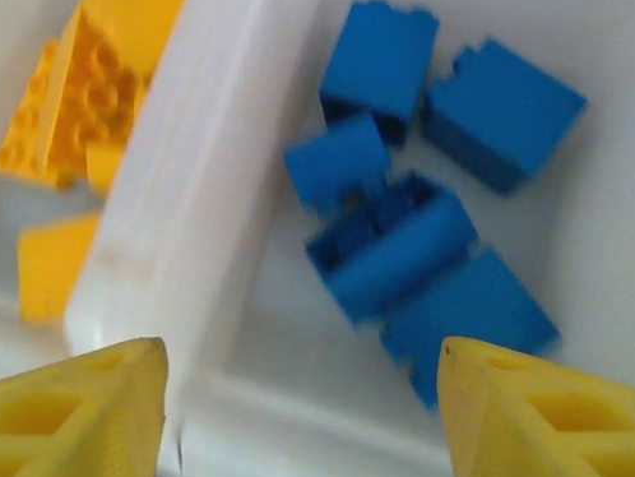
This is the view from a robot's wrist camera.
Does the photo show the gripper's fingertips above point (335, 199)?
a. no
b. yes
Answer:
a. no
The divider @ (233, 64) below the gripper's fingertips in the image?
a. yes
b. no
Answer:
b. no
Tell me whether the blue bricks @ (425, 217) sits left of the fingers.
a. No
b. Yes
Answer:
a. No
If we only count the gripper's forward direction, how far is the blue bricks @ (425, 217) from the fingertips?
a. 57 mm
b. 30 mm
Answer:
a. 57 mm
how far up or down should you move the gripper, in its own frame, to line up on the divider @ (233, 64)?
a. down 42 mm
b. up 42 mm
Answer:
b. up 42 mm
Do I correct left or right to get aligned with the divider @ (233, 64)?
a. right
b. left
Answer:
b. left
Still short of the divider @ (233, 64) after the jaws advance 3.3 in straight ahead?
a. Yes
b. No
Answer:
b. No
